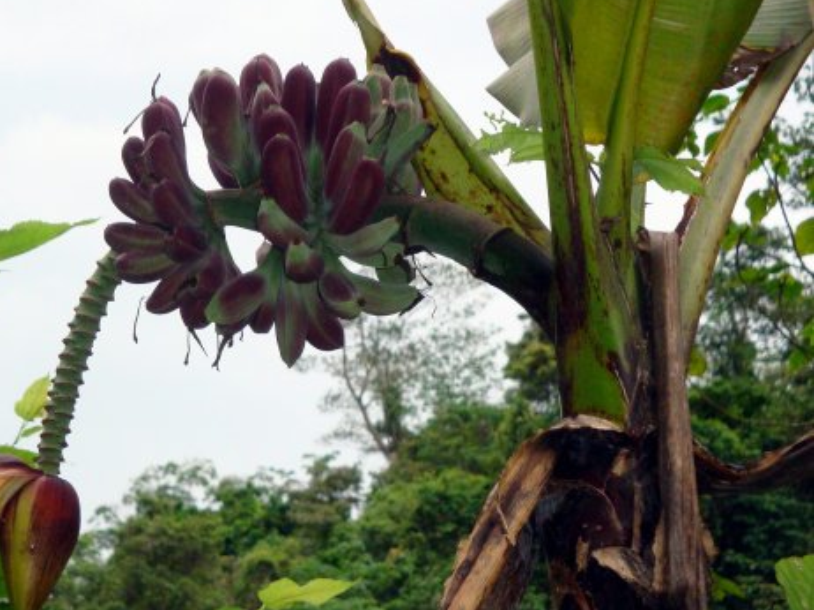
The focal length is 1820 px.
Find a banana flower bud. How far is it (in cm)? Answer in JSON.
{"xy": [20, 524], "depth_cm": 234.7}
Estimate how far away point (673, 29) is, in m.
3.152
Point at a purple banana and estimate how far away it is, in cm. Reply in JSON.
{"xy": [221, 117], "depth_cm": 257.4}
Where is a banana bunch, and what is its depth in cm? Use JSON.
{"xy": [296, 203], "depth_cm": 253.6}
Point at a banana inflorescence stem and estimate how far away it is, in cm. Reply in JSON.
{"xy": [74, 364], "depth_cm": 239.7}
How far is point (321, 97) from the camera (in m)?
2.622
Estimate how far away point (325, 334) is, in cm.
268.4
